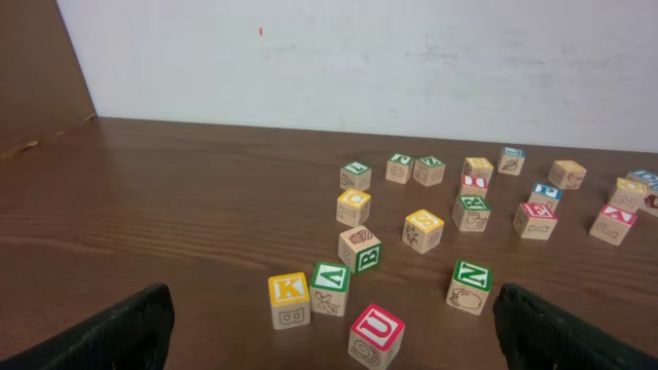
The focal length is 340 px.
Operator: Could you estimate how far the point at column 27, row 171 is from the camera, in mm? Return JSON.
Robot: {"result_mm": 477}
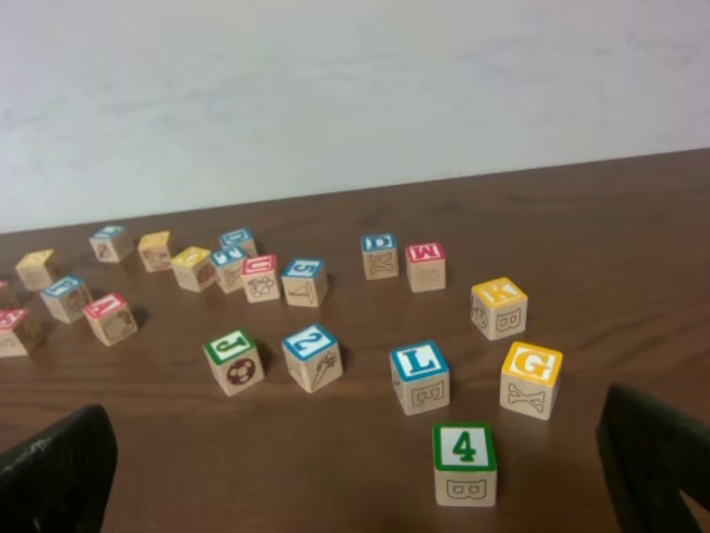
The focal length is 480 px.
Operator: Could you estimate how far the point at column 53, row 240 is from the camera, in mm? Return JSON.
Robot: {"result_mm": 603}
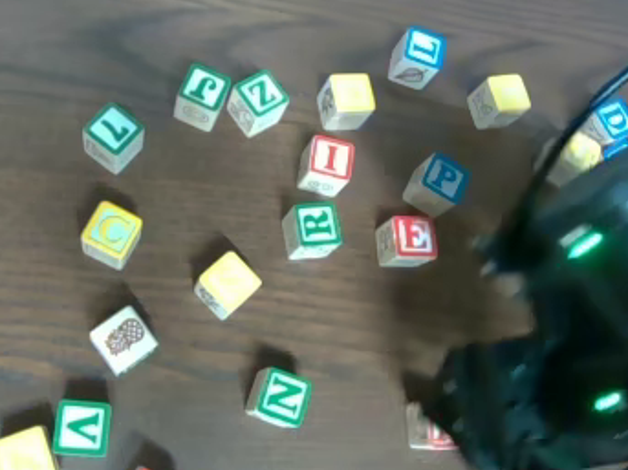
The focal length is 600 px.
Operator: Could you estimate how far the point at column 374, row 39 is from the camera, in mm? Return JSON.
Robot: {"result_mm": 509}
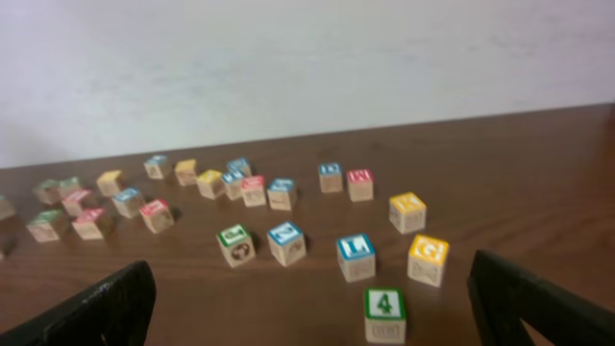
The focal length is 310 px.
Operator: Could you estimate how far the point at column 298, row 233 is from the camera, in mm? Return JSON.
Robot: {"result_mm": 332}
